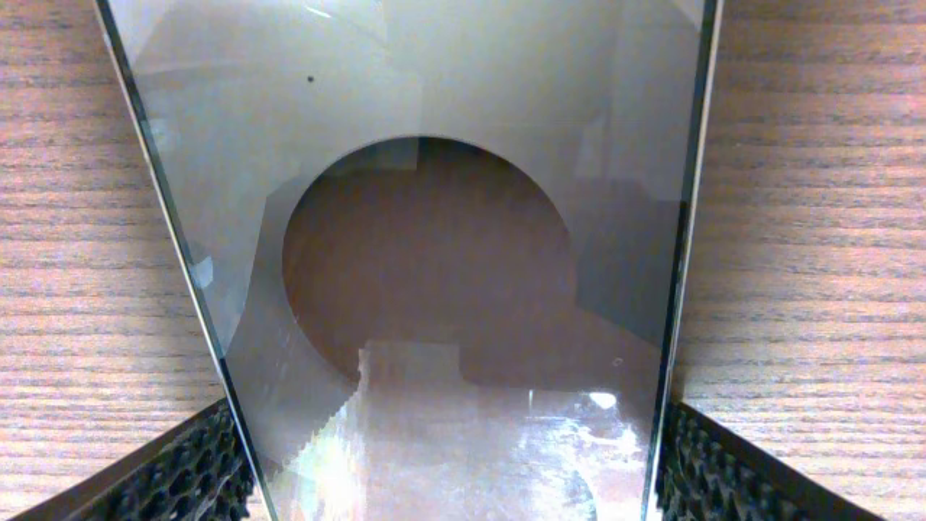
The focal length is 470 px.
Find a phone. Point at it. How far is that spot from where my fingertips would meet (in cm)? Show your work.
Where the fingertips would meet: at (462, 427), depth ≈ 9.5 cm
Phone: at (423, 157), depth ≈ 7.1 cm
Forward = object depth − fingertip depth = 7.1 − 9.5 = -2.4 cm
Right of the fingertips ≈ -0.6 cm
Down from the fingertips ≈ -4.9 cm
Straight-line distance = √(forward² + right² + down²) = √((-2.4)² + (-0.6)² + (-4.9)²) = 5.5 cm
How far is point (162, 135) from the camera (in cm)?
7.0
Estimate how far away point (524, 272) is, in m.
0.08
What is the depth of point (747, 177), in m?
0.07
